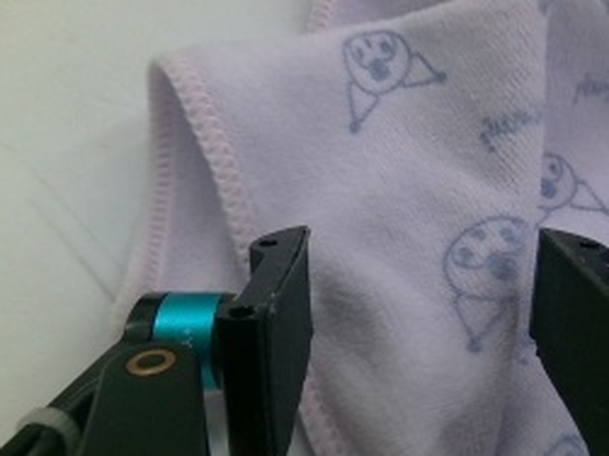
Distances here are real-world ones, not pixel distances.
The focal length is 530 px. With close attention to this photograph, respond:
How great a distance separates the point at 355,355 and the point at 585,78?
0.094m

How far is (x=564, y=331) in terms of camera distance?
0.080 meters

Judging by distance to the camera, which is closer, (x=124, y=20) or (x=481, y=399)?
(x=481, y=399)

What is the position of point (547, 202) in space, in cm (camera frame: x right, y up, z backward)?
(5.8, 0.6, -12.0)

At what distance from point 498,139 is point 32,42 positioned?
0.418 ft

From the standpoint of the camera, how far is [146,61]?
15.3 centimetres

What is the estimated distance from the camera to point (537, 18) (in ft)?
0.337

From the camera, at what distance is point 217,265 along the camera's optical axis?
0.337 feet

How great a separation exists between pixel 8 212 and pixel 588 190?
5.40 inches

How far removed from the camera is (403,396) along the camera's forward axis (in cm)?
8.4

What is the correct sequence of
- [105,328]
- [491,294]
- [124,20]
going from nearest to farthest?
1. [491,294]
2. [105,328]
3. [124,20]

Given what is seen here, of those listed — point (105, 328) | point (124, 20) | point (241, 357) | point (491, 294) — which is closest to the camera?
point (241, 357)

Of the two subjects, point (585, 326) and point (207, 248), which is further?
point (207, 248)

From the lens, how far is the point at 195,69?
0.324 ft

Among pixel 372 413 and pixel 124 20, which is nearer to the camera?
pixel 372 413

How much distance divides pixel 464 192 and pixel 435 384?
37mm

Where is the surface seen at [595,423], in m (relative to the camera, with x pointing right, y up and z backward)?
(0.041, -0.027, -0.068)

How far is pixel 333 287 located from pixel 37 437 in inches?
1.89

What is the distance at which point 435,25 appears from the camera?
0.107 meters

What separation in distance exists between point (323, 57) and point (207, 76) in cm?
2.3

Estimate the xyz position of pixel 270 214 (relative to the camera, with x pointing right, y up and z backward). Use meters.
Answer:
(-0.006, 0.002, -0.097)

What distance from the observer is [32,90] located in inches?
5.74

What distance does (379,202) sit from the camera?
0.099 m
